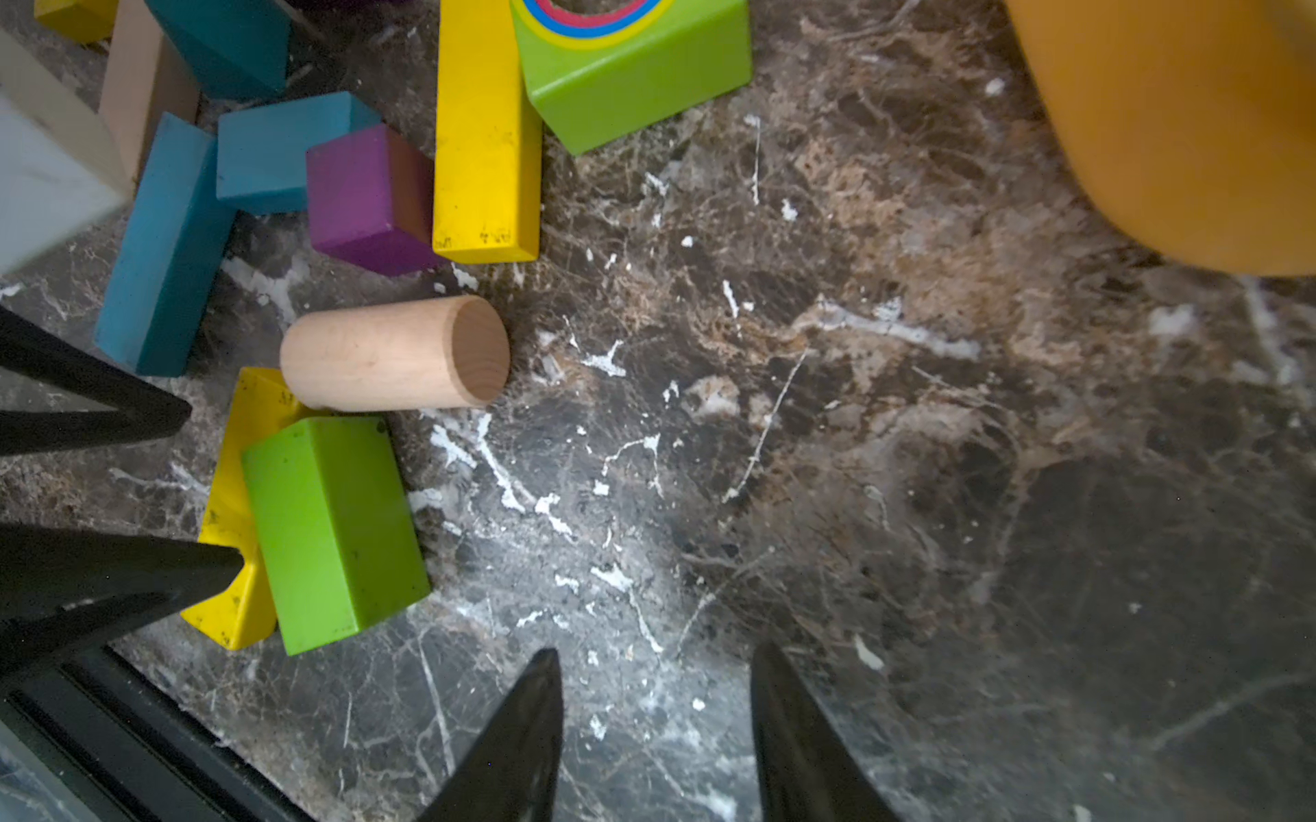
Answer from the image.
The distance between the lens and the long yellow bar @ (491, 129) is 14 centimeters.
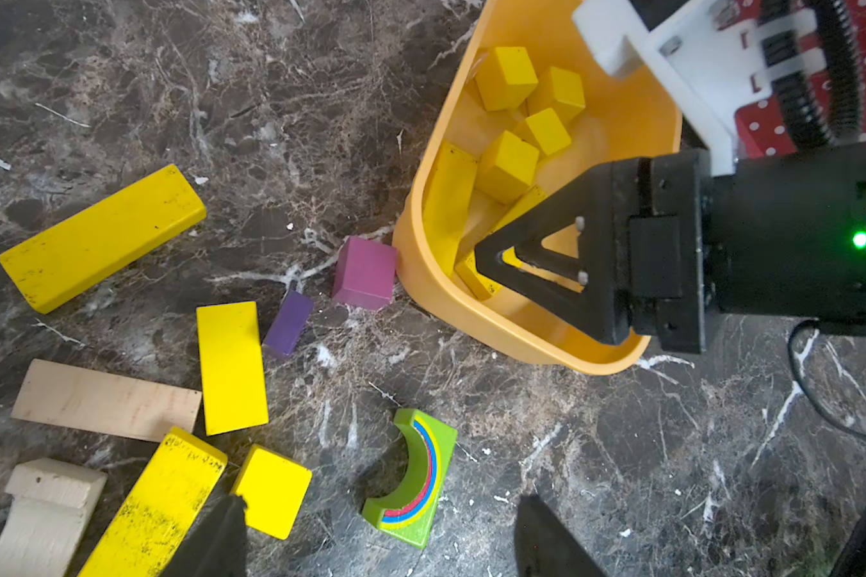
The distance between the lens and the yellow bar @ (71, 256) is 21 centimeters.
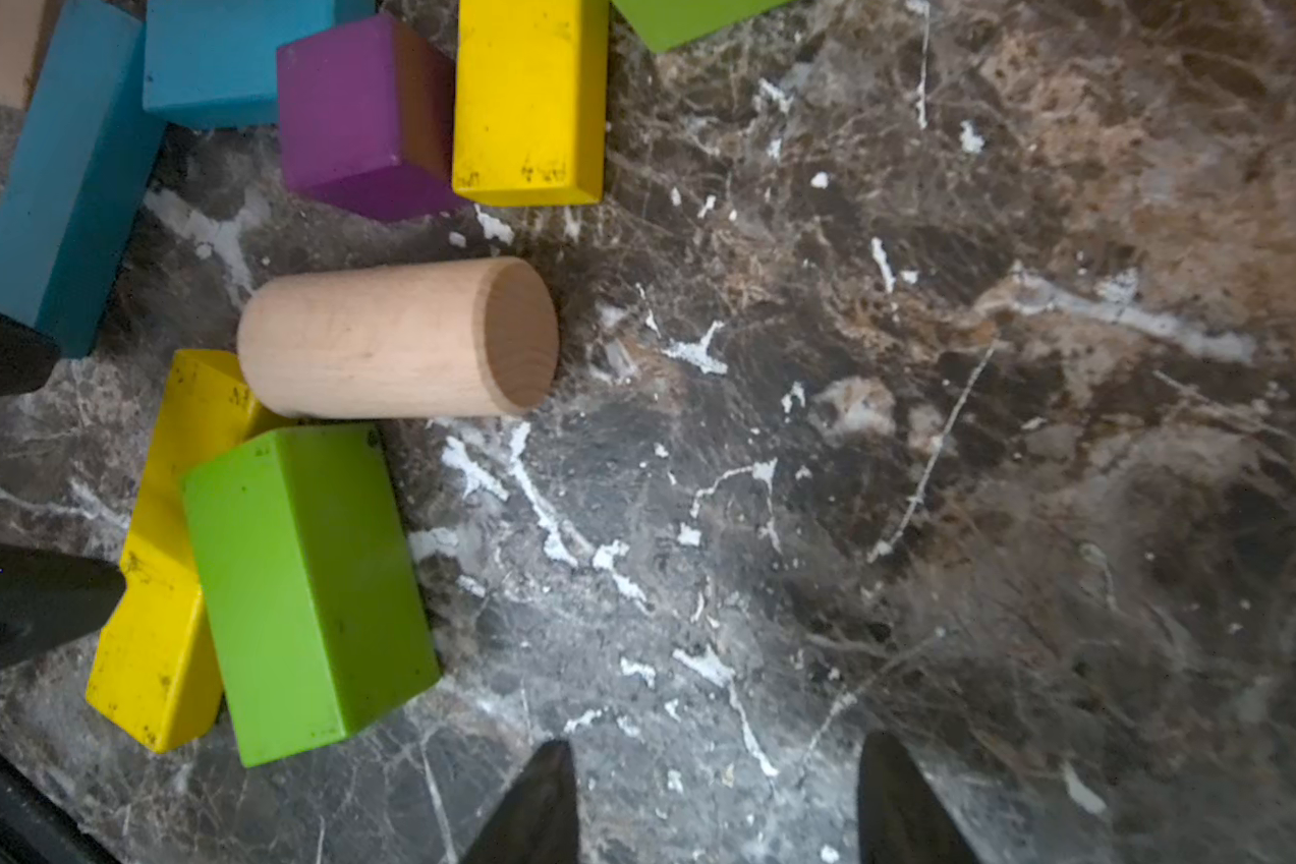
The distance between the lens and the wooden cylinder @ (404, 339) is 13 centimeters.
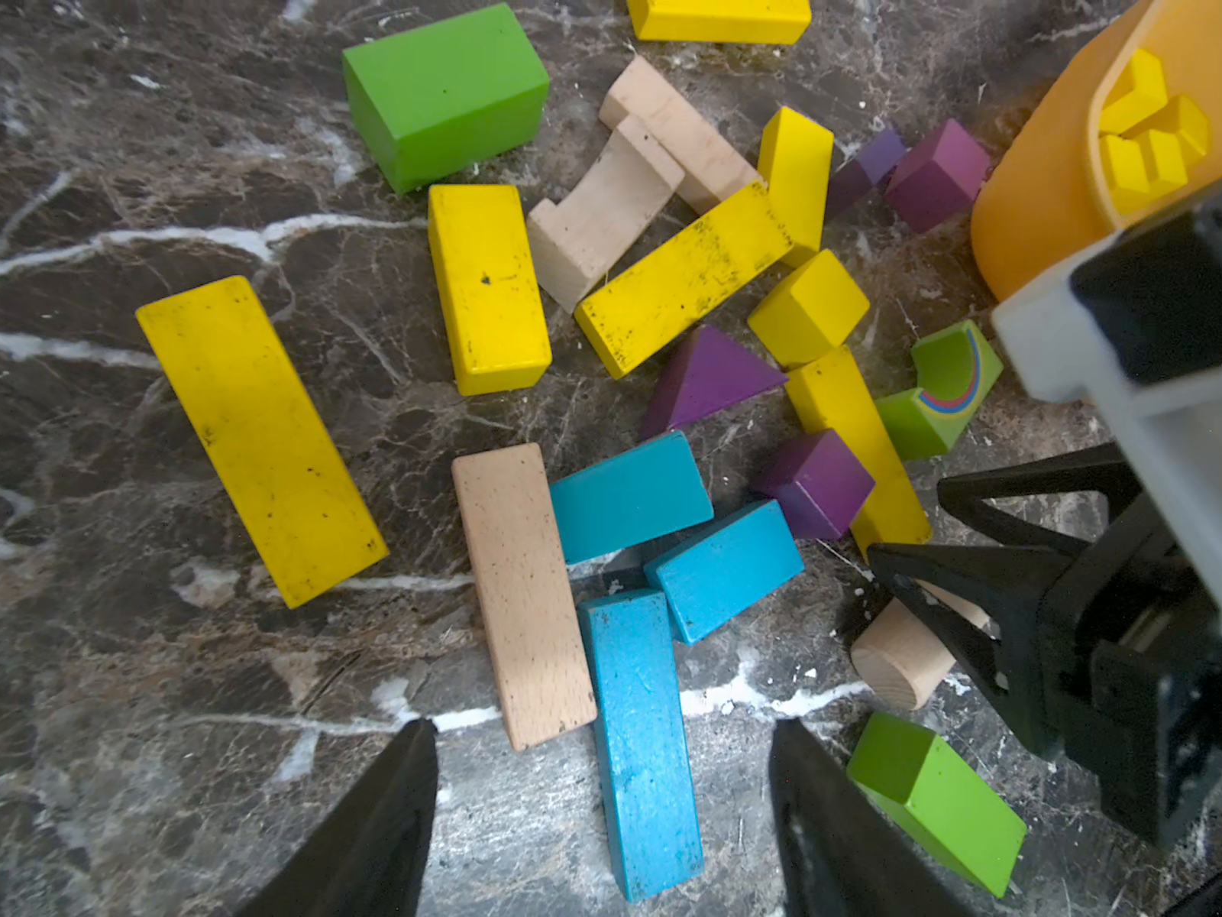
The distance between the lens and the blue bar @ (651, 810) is 17 centimeters.
